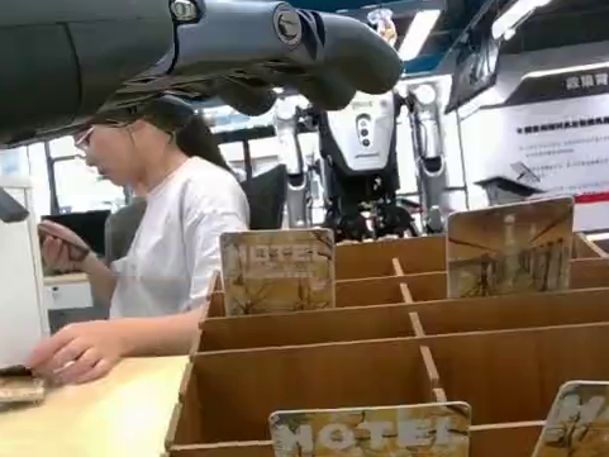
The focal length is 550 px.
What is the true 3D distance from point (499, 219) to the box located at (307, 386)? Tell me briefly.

Straight-line distance, point (499, 219) to the box located at (307, 386): 0.102 m.

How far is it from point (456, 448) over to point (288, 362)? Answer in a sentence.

The actual distance between point (456, 448) and point (288, 362) is close to 0.088 m.

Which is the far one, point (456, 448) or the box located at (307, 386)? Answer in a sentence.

Of point (456, 448) and the box located at (307, 386), the more remote from the camera is the box located at (307, 386).

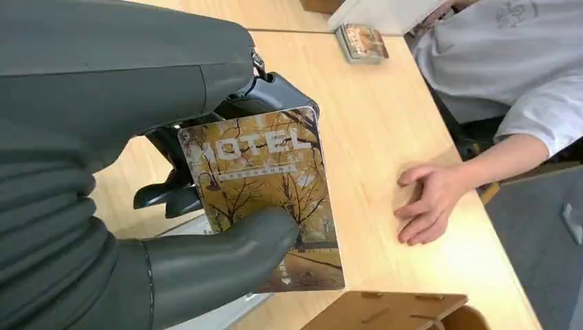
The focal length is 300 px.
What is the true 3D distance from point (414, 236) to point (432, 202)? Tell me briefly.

Straight-line distance, point (414, 236) to point (432, 202): 0.050 m.

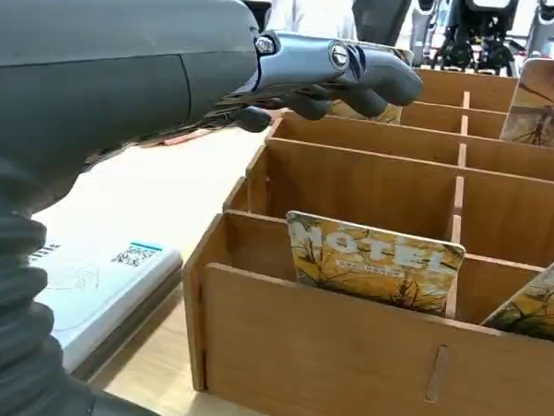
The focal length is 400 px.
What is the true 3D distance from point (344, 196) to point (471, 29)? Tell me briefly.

Straight-line distance, point (344, 196) to point (471, 29): 2.267 m.

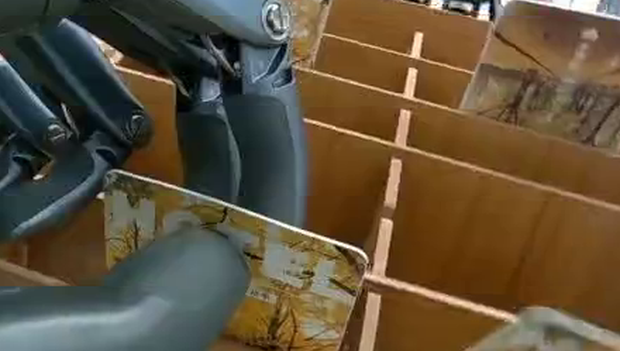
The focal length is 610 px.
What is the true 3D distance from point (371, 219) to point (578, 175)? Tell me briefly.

Straight-line distance, point (371, 219) to point (578, 175): 0.066 m.

